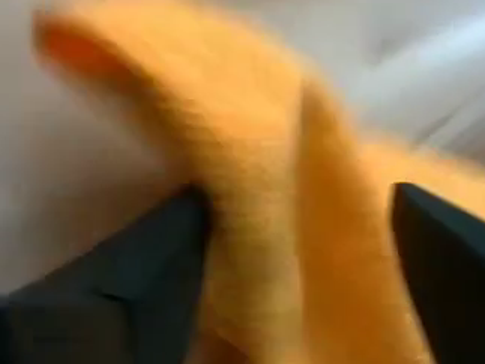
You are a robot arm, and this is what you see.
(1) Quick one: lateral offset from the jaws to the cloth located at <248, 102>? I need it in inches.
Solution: 0.5 left
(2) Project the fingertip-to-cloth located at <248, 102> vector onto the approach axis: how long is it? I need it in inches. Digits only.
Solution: 0.5
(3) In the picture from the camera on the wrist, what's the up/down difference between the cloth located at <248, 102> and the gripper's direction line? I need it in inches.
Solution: 0.8 up
